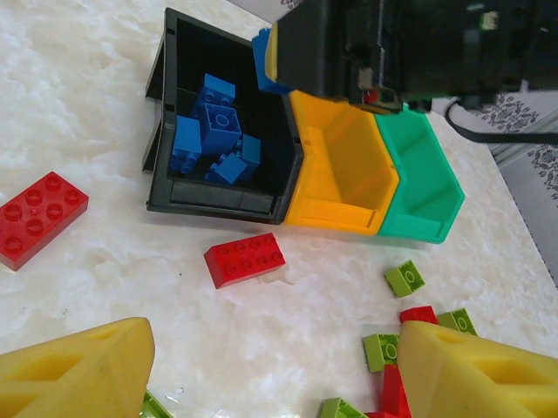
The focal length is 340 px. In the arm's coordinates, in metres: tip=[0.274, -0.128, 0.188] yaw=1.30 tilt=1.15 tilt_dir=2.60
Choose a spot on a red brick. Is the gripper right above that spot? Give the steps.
Red brick: pixel (246, 259)
Where the gripper would land: (131, 400)
Error right in the image ≈ 0.063 m
Error up in the image ≈ 0.108 m
Image right, in the arm's axes = (cos(yaw), sin(yaw)) = (cos(1.30), sin(1.30)) = (0.267, 0.964)
Image up, in the arm's axes = (-sin(yaw), cos(yaw)) = (-0.964, 0.267)
Move = error right · image right + error up · image up = 0.063 · (0.267, 0.964) + 0.108 · (-0.964, 0.267) = (-0.087, 0.090) m
Goal = tip + move = (0.274, -0.128) + (-0.087, 0.090) = (0.187, -0.038) m
Distance to move = √((-0.087)² + 0.090²) = 0.125 m
Lined up (within 0.02 m)? 0.125 ≥ 0.02, so no
